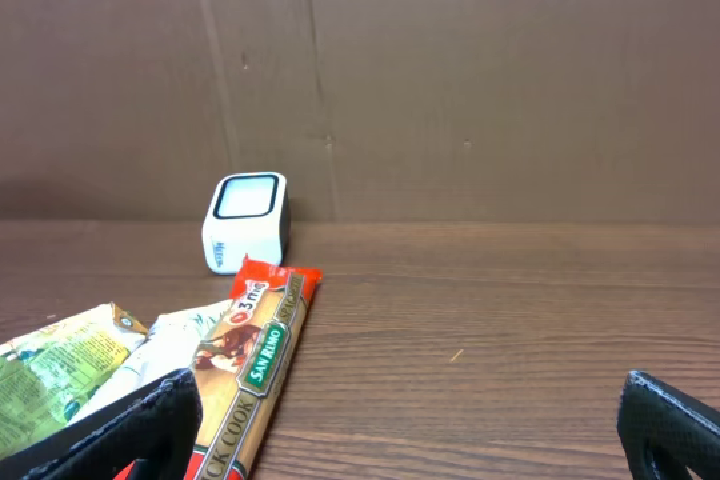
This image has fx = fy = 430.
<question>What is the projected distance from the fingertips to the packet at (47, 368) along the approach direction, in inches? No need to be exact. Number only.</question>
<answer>6</answer>
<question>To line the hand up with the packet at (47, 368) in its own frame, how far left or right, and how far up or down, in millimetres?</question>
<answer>left: 235 and down: 122</answer>
